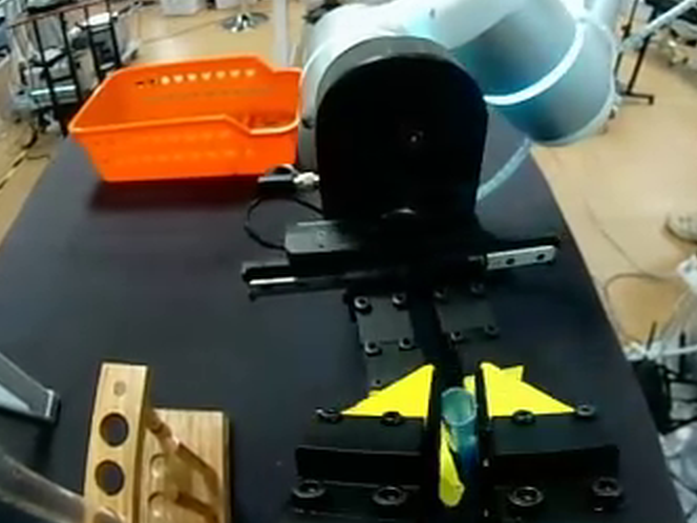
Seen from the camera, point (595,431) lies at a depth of 7.3 cm.
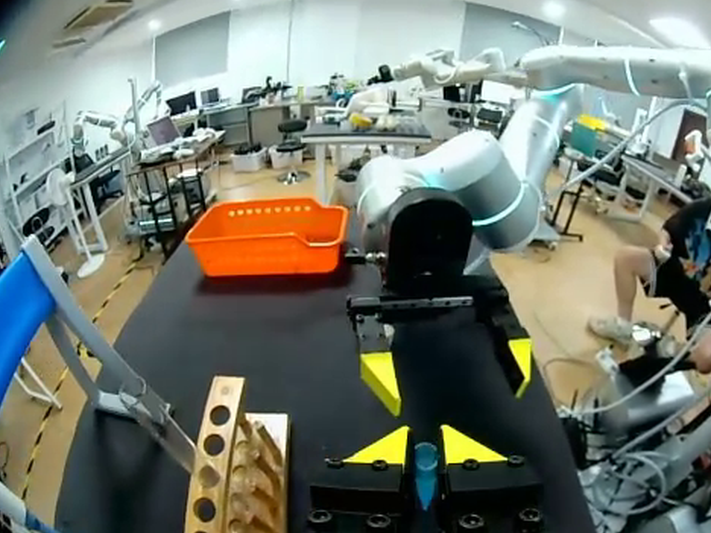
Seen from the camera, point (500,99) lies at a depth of 417.9 cm.
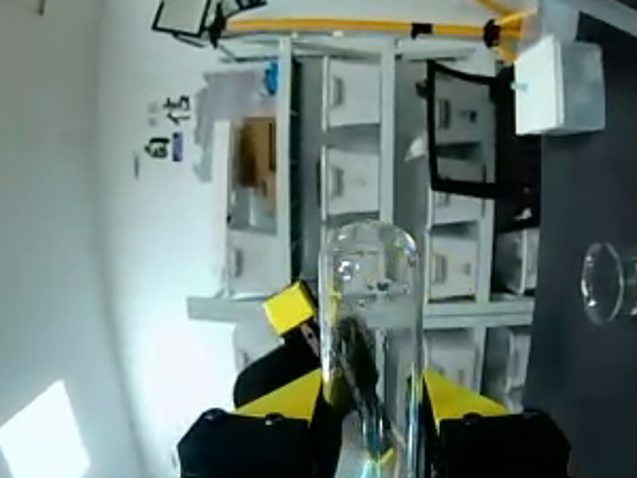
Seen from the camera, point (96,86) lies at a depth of 233.8 cm.
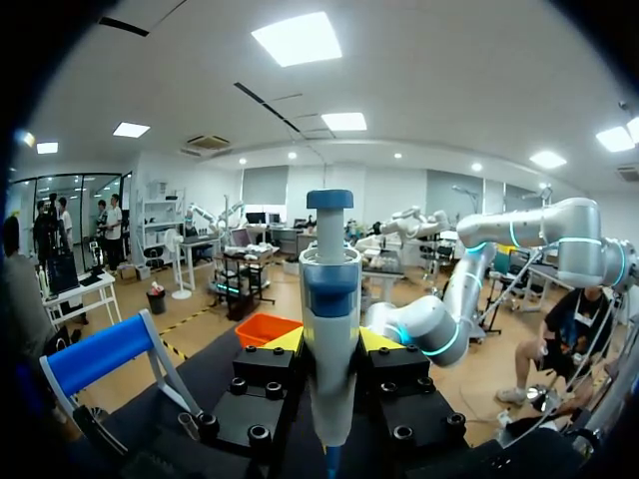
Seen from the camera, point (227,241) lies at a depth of 280.9 cm.
